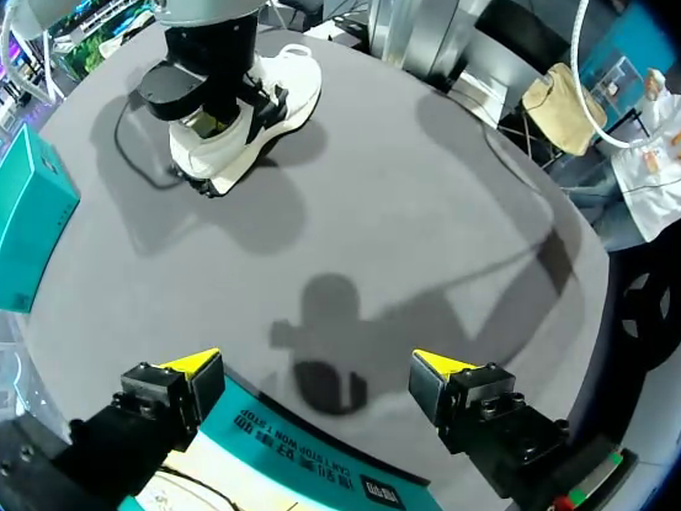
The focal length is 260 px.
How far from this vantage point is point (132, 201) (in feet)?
1.039

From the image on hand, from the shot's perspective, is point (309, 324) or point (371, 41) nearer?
point (309, 324)

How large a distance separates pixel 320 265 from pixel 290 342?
0.102 m

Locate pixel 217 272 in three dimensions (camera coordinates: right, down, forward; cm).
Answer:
(-15.7, 2.2, 30.7)

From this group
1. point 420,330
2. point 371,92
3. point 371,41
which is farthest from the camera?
point 371,41

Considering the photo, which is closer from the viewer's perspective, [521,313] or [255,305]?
[255,305]

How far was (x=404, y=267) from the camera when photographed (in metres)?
0.332

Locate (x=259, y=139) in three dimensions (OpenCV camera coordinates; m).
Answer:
(-0.113, -0.164, 0.329)

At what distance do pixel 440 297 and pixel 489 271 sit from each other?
97mm

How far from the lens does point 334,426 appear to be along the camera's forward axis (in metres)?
0.274

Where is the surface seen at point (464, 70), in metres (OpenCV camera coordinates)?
(0.525, -0.767, 0.789)

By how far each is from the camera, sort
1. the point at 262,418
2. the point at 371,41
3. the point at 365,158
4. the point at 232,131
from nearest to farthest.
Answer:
the point at 262,418, the point at 232,131, the point at 365,158, the point at 371,41

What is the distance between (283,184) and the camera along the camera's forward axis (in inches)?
13.58

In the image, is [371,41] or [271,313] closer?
[271,313]

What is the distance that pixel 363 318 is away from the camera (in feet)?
1.021

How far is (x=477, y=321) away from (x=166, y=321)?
426mm

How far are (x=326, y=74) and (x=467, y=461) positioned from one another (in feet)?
2.323

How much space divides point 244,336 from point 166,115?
258 millimetres

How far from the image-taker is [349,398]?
0.285 metres

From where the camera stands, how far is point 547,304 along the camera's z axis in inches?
13.48

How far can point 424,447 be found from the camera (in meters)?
0.274

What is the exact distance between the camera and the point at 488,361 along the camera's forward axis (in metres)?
0.312

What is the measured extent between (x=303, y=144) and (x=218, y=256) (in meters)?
0.204
